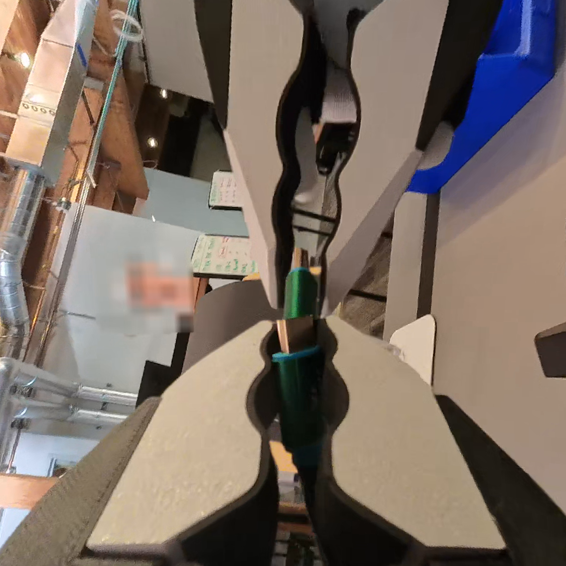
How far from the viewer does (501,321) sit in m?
0.48

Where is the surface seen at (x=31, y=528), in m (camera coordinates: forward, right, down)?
(0.060, -0.041, 0.040)

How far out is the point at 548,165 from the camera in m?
0.49

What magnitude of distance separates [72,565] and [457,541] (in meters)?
0.06

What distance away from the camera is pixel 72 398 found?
4.23m

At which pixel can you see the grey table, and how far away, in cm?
(518, 243), 49.4 cm

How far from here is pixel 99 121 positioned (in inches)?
204.79

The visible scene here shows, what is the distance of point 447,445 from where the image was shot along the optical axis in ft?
0.24

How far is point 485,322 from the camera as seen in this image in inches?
20.10

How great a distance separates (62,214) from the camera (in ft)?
13.25

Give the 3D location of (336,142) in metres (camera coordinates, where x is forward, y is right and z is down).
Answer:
(2.870, 0.359, -0.874)

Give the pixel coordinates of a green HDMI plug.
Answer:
(298, 393)

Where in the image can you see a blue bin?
[507, 52]

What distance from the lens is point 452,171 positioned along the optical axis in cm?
69.8

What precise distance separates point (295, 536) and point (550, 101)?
2.37 metres
